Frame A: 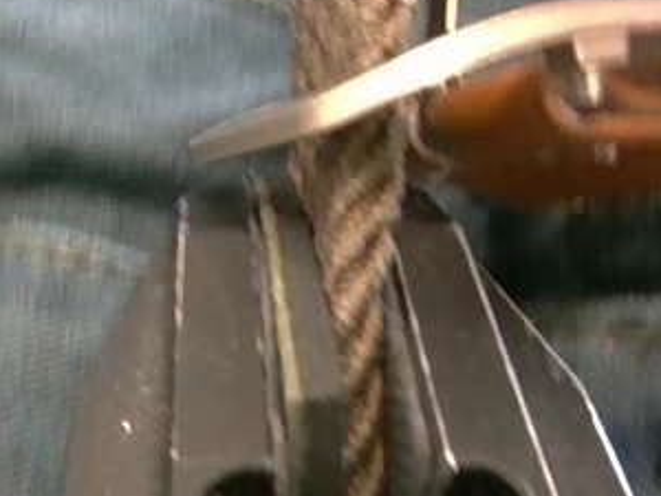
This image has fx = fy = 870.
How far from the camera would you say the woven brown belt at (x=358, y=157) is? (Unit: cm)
~6.8 cm
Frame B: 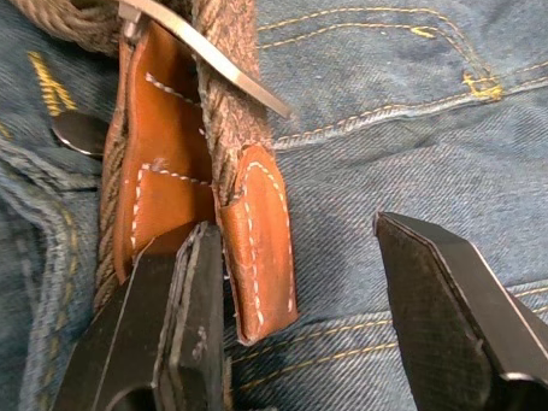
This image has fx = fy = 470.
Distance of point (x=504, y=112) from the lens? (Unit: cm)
~17.4 cm
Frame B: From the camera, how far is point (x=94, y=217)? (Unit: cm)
~9.5 cm
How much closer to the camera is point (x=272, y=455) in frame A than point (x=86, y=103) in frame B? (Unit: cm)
5.7 cm
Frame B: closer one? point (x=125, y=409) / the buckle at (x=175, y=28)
point (x=125, y=409)
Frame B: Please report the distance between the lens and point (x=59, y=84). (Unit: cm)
~11.5 cm
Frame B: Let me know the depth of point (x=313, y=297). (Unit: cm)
~11.6 cm
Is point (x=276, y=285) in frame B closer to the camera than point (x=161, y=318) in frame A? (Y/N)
N
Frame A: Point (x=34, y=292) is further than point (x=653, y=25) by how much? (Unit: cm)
~3.8 cm
